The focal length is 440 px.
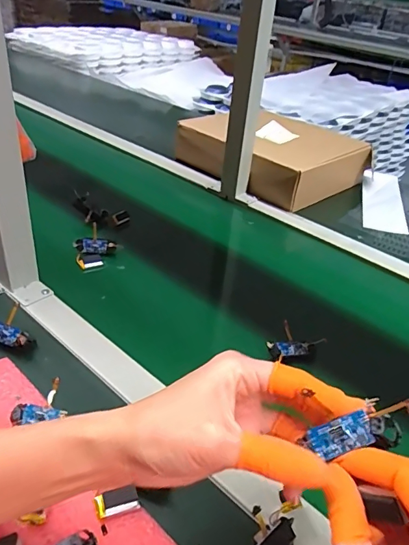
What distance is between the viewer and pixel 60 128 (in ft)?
3.61

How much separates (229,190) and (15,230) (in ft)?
1.33

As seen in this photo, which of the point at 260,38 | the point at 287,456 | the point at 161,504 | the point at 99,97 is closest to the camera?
the point at 287,456

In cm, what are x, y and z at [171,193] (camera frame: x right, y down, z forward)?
(-6.9, -16.1, 91.3)

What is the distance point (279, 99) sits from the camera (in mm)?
1267

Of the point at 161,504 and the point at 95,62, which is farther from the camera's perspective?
the point at 95,62

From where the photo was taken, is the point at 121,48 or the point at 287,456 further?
the point at 121,48

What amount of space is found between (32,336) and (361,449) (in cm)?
36.2

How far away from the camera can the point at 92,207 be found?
712 mm

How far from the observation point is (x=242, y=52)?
70.7cm

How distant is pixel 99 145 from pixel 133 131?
17.66 inches

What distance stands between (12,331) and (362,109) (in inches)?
44.32

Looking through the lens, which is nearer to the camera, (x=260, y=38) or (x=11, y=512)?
(x=11, y=512)

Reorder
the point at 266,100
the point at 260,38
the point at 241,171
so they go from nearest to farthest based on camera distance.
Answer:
1. the point at 260,38
2. the point at 241,171
3. the point at 266,100

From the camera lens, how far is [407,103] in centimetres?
144.2

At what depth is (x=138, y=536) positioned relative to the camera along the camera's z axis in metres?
0.32

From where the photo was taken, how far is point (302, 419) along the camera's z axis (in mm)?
273

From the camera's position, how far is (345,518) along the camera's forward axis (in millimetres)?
210

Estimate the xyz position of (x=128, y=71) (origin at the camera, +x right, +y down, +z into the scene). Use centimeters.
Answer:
(-30.5, -80.9, 179.1)

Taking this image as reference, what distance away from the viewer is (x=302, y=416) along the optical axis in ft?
0.90

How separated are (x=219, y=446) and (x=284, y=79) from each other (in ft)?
4.82

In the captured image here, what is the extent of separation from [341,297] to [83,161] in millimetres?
636

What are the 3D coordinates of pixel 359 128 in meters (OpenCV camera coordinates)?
(0.445, -0.411, 1.268)
